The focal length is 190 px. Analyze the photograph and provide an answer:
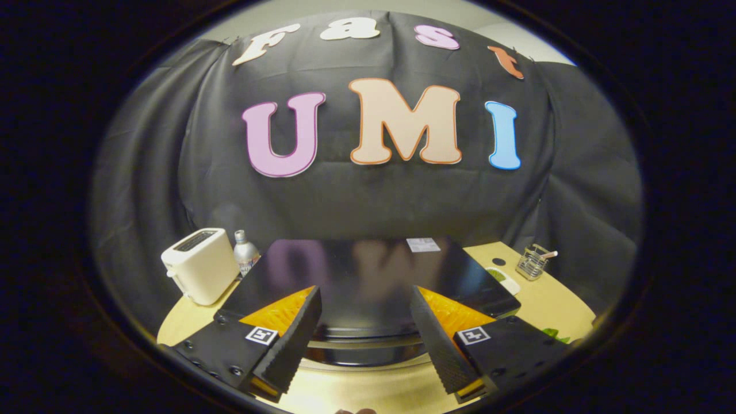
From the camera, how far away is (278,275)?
215 millimetres

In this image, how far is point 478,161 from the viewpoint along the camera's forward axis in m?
0.550

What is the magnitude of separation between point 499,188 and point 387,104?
52.5cm

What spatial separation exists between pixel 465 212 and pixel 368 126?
0.463 meters

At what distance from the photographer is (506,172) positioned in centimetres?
57.3

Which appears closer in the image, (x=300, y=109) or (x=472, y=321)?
(x=472, y=321)

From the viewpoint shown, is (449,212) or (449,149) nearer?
(449,149)

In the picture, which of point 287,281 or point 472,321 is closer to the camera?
point 472,321

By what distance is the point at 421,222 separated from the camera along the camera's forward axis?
61.9 cm

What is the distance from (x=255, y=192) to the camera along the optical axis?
543mm

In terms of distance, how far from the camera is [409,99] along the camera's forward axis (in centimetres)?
46.1

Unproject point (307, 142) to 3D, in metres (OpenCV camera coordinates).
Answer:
(-0.191, -0.244, 0.495)

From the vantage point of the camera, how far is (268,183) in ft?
1.756

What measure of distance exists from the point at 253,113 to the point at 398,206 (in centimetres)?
61.2

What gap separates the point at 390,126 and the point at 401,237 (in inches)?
16.21

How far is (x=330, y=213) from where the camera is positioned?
58.4cm

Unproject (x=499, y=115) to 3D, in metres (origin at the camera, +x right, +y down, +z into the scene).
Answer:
(0.472, -0.420, 0.483)

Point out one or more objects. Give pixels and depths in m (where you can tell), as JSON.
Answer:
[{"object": "silver bottle", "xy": [245, 253], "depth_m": 0.336}, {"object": "table", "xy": [178, 328]}, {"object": "white dish", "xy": [505, 281]}, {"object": "toaster oven", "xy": [368, 276], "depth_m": 0.225}, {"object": "small wire holder", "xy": [532, 263]}, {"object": "cream pop-up toaster", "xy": [200, 271]}]
